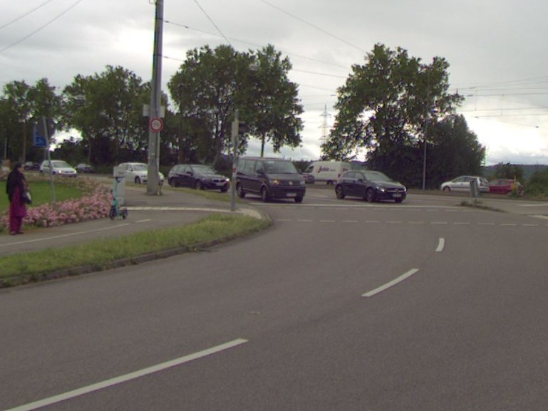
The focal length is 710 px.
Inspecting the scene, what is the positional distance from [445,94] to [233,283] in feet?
220

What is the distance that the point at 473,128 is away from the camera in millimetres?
69517

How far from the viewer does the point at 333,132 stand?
7811 centimetres

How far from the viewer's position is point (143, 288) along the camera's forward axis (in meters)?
9.81

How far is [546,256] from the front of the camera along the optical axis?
45.7 feet

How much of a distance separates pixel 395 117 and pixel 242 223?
183ft

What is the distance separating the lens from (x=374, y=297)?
9.24 m

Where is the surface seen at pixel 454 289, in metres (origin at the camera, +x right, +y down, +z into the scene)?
(2.49, 1.12, 9.88)

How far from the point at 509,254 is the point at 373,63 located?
204 ft

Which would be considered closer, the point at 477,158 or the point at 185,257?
the point at 185,257

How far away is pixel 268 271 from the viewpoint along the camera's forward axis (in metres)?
11.5

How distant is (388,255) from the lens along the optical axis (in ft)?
44.9

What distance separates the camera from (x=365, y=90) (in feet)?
231

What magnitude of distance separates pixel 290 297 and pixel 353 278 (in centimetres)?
202

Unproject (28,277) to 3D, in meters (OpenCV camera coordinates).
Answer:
(-3.63, 1.02, 10.44)

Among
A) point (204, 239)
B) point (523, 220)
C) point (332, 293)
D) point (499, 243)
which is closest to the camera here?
point (332, 293)

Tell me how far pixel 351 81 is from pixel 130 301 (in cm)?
6525

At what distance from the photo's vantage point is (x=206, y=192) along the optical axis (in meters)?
33.1

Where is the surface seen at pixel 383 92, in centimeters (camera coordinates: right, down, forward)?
(1072, -1075, 6970)

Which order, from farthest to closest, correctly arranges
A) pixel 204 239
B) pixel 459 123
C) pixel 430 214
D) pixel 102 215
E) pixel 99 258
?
1. pixel 459 123
2. pixel 430 214
3. pixel 102 215
4. pixel 204 239
5. pixel 99 258

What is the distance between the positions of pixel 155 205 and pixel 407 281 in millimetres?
16080

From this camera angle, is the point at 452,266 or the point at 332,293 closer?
the point at 332,293

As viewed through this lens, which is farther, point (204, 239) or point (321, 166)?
point (321, 166)
